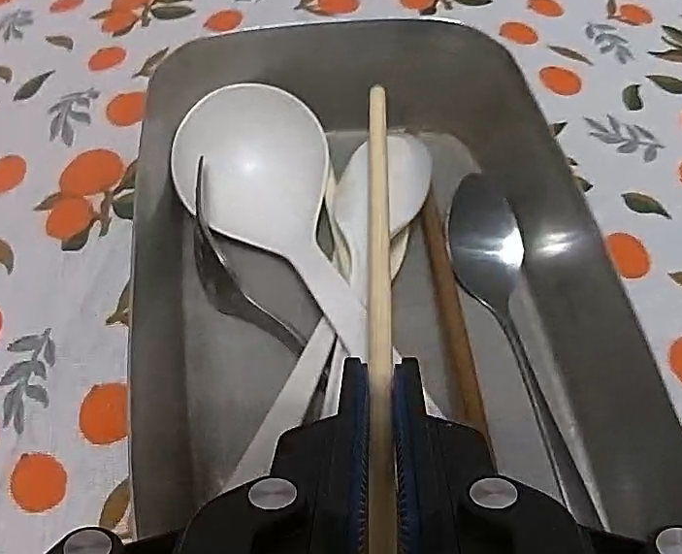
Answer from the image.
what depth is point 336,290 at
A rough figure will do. 0.17 meters
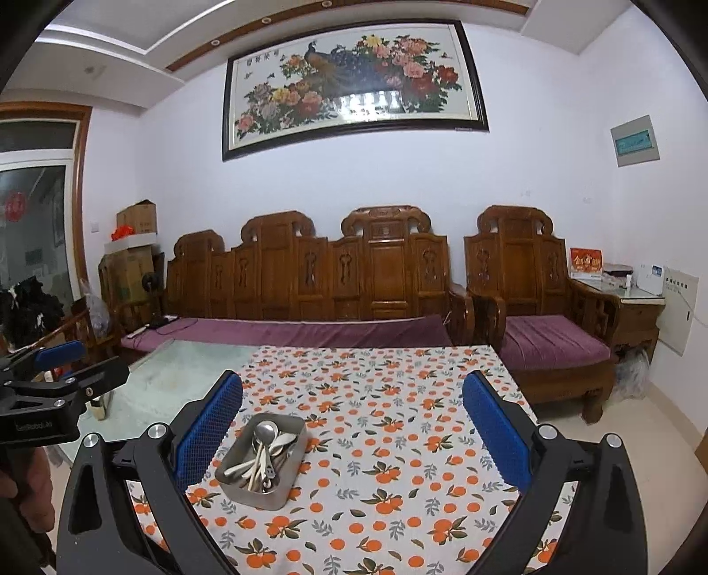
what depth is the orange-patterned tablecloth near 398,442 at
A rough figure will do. 0.49 meters
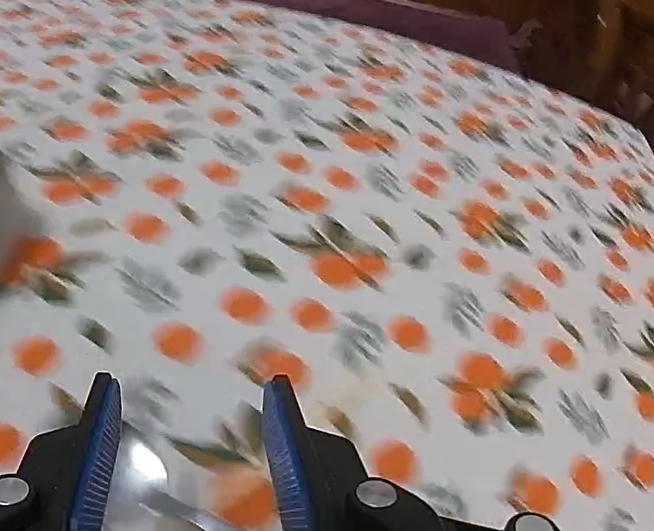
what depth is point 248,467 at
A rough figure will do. 0.21 meters
